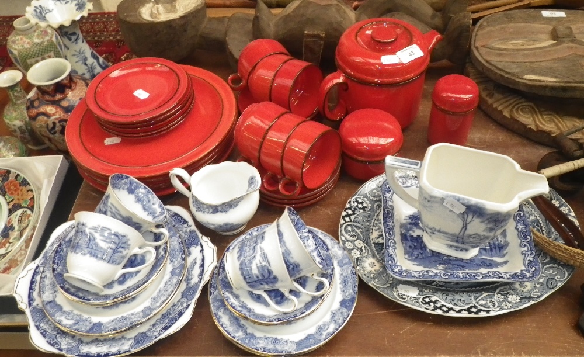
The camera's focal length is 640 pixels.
From the viewpoint of this shot, is the red glazed teapot under 1.5 m away? Answer in JSON.
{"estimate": true}
Where along the depth axis is the point at <529, 260>, counting from the camera (metres)? Answer in JSON.
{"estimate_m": 0.758}
depth of the small ceramic vase at <53, 99> relative to the point at <428, 193>, how much more
Give it in metres. Answer in JSON.
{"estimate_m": 0.239}
